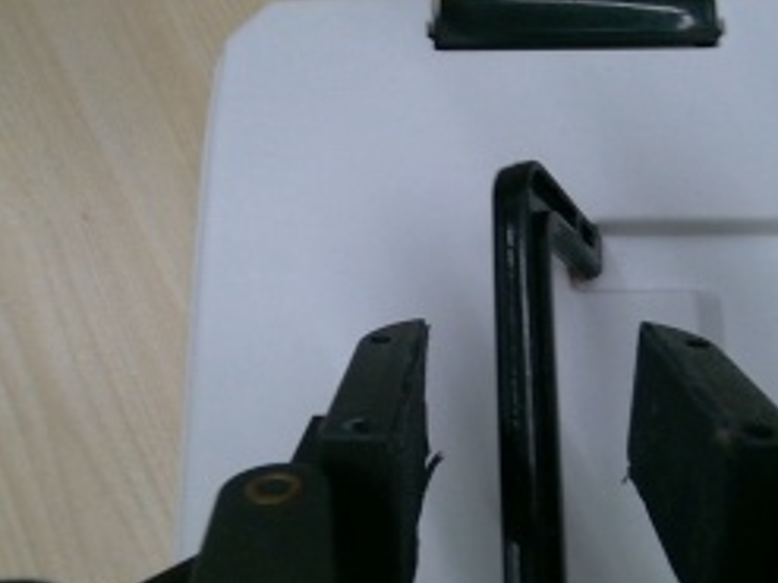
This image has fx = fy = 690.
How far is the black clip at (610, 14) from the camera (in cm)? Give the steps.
Actual size ~ 6.7 cm
Opposite edges: (436, 14), (716, 14)
Apparent size = 716 - 436 = 280 px
Depth = focal length * actual size / apparent size = 690 * 6.7 / 280 = 16.5 cm
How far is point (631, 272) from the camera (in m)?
0.155
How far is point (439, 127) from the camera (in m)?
0.158
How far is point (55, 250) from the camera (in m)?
0.181
